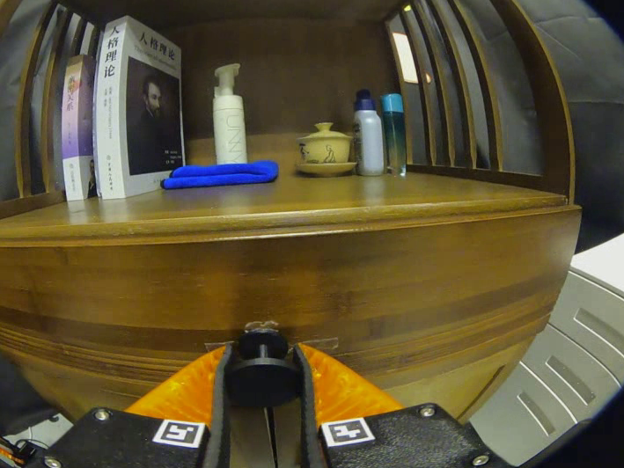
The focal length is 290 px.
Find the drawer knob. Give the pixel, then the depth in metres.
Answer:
(261, 369), 0.118 metres

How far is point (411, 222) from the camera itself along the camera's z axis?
0.521 feet

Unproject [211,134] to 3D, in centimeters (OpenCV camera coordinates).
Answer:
(-16.6, -19.7, 44.4)

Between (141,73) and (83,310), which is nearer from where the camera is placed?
(83,310)

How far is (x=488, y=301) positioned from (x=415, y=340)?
67mm

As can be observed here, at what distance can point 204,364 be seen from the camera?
11.8 cm

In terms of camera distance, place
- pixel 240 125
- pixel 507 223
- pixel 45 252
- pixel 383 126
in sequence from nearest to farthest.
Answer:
pixel 45 252 → pixel 507 223 → pixel 240 125 → pixel 383 126

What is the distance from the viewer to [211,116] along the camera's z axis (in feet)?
1.430

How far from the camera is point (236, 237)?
142 mm

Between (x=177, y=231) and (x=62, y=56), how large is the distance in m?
0.377

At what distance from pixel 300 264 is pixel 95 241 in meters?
0.118

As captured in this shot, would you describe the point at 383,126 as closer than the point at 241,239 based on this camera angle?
No

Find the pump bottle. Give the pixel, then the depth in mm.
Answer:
[229,114], 348 mm

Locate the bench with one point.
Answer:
(261, 208)

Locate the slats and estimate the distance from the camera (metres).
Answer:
[431,76], 0.356 metres

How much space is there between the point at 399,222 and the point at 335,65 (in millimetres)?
450

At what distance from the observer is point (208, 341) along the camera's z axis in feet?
0.496

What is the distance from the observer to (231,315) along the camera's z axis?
0.149m

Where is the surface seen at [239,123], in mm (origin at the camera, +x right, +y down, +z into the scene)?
(-94, -174, 360)

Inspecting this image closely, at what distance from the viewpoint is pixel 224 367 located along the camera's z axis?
4.56 inches

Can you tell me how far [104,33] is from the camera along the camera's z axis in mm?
189
